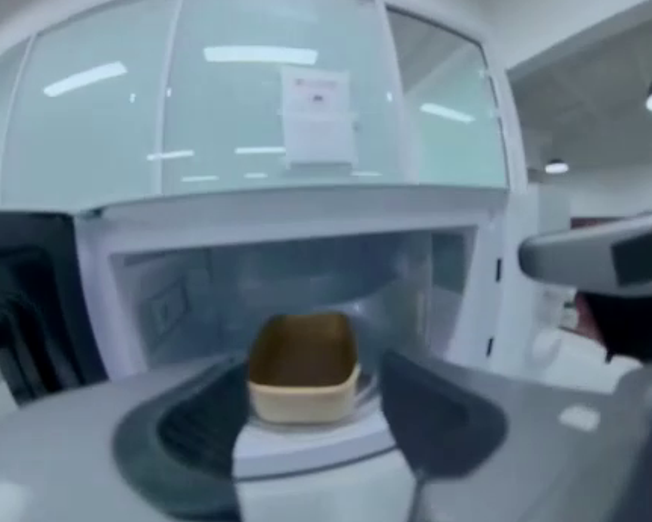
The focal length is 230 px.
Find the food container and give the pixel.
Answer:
[303, 371]

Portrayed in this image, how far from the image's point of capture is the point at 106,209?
4.09 inches

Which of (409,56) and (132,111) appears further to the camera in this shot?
(409,56)

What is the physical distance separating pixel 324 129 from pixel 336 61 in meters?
0.378

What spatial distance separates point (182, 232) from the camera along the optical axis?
120 millimetres

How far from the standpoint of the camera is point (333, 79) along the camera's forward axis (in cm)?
85.1

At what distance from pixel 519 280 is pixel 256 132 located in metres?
0.960

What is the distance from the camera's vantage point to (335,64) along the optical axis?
2.767ft

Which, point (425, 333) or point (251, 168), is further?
point (251, 168)

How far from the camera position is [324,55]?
0.824 metres

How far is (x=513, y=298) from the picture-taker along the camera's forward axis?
0.601ft

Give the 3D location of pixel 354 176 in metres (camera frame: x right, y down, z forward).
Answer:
(0.129, -0.369, 0.950)

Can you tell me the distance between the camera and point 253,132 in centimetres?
81.6

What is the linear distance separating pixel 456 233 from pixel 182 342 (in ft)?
1.160

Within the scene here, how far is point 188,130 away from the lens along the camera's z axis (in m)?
0.747

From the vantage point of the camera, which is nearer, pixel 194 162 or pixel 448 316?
pixel 448 316

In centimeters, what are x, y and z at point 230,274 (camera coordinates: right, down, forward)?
(-16.9, 2.6, 38.5)

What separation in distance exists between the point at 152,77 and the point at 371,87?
1.017m
